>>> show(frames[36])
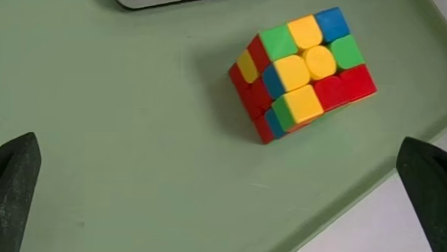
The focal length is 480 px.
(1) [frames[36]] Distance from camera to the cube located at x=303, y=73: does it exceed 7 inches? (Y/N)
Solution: Y
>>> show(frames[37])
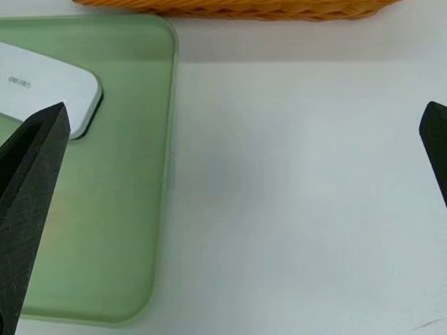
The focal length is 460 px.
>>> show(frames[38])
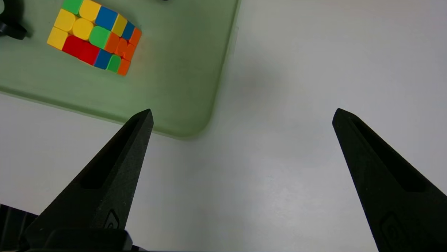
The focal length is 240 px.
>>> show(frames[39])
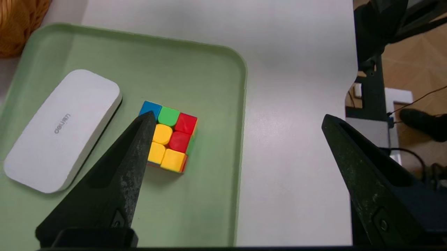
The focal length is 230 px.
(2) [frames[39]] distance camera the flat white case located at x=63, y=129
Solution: 8.9 inches
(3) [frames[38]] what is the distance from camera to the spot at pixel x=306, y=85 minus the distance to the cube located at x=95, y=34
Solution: 1.7 inches
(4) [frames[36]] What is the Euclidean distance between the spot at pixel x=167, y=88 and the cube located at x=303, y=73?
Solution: 3.4 inches
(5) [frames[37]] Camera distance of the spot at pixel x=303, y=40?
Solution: 15.9 inches
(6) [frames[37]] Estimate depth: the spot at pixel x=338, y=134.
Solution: 15.0 inches
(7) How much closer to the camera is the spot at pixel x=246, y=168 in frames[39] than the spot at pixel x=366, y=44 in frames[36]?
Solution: 3.5 inches
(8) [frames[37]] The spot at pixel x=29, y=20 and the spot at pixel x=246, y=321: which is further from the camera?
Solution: the spot at pixel x=29, y=20
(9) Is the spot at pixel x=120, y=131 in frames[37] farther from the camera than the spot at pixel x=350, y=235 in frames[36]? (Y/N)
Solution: Y
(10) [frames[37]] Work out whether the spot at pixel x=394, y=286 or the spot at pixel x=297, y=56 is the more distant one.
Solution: the spot at pixel x=297, y=56
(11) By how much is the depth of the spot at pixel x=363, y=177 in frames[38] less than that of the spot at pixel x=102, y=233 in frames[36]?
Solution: 7.2 inches
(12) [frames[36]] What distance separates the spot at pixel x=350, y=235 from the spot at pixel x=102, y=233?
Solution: 6.4 inches
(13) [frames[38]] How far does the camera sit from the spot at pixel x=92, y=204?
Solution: 2.6 inches
